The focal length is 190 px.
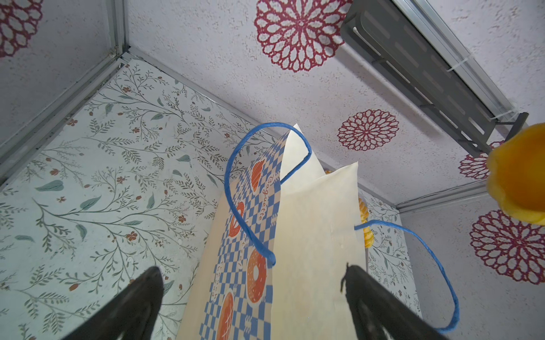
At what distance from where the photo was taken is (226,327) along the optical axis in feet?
0.658

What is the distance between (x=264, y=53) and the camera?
0.486 metres

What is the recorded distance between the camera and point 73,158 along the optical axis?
354mm

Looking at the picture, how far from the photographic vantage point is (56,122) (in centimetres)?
37.4

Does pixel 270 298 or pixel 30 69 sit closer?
pixel 270 298

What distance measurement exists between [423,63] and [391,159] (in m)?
0.377

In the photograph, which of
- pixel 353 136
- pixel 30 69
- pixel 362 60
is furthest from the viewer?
pixel 353 136

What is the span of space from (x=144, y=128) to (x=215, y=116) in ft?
0.613

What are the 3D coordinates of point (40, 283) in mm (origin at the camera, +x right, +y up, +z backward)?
(-313, -157, -275)

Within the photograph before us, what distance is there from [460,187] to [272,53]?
0.834 metres

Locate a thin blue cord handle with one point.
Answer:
(228,191)

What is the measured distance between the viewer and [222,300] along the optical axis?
236 millimetres

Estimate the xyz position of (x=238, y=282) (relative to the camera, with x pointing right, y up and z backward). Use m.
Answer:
(-0.021, -0.123, -0.218)

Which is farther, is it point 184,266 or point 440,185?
point 440,185

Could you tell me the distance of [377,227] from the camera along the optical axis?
0.713 m

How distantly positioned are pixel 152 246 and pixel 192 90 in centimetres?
39.7

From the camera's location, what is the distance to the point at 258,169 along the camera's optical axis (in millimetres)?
288

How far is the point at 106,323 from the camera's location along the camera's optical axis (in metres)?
0.061
